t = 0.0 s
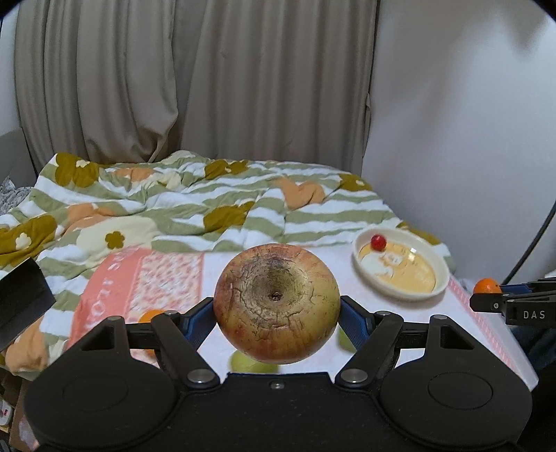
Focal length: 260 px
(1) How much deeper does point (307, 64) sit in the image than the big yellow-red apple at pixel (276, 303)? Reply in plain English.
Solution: Close to 1082 mm.
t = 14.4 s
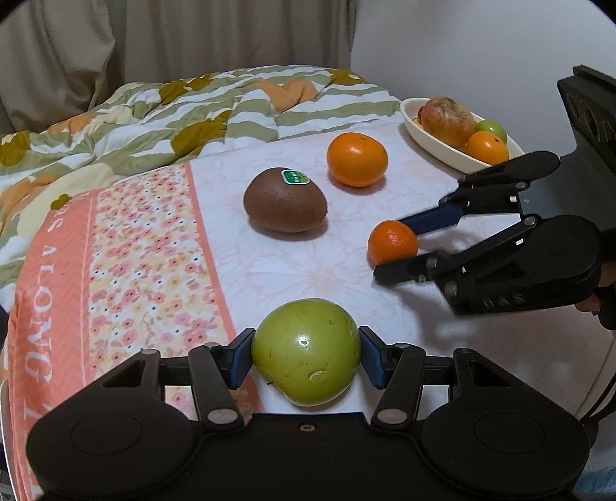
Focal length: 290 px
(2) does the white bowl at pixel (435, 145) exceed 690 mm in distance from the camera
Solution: no
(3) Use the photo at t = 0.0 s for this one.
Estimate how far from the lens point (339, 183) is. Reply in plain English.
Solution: Somewhere near 1200 mm.
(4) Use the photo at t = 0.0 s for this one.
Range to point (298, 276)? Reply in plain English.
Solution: 128 mm, roughly.
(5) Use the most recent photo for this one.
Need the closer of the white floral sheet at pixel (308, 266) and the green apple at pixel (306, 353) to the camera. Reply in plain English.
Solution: It's the green apple.
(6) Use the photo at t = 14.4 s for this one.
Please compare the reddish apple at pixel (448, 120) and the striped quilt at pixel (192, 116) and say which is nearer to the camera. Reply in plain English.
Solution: The reddish apple, it seems.
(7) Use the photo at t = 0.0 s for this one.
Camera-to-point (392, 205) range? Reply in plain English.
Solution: Roughly 1267 mm.
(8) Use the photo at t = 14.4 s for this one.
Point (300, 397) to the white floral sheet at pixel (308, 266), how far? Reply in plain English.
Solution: roughly 107 mm
